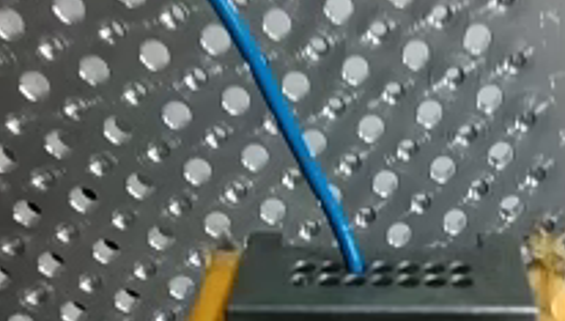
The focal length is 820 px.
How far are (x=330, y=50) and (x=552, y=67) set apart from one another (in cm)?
8.0

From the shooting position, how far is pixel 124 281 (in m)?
0.310

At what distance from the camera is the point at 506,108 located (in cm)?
29.4

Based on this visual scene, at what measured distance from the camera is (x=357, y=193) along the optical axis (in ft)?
0.997

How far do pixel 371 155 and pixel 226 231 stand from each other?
0.060 m

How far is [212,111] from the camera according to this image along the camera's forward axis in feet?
0.947

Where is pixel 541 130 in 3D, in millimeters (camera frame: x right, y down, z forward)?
(95, -12, 296)

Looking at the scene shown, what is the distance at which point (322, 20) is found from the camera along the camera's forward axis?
11.14 inches

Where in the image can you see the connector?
(379,305)

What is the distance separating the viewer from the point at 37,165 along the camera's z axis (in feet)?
0.964

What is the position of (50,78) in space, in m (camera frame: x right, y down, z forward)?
(-0.074, -0.026, 0.285)

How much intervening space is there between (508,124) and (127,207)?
14.0 cm

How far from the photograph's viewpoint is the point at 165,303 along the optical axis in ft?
1.023

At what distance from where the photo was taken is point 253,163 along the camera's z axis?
29.8 centimetres
